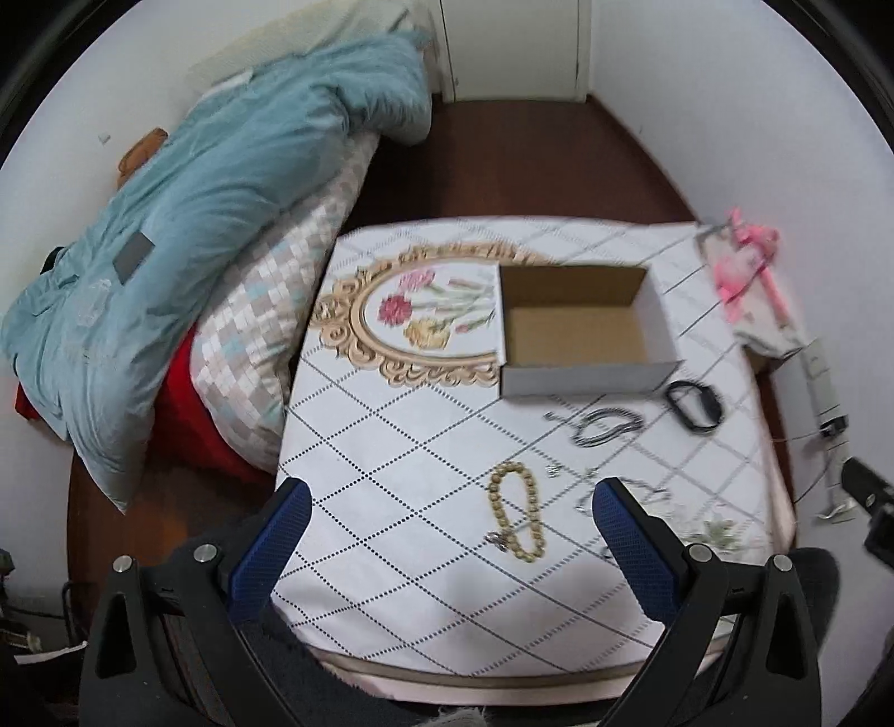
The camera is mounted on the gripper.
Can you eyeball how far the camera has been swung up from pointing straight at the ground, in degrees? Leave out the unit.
28
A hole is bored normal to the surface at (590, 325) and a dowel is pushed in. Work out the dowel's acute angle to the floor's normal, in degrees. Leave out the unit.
0
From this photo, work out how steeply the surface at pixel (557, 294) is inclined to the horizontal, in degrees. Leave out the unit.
85
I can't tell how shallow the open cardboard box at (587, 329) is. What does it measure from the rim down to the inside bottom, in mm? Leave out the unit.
63
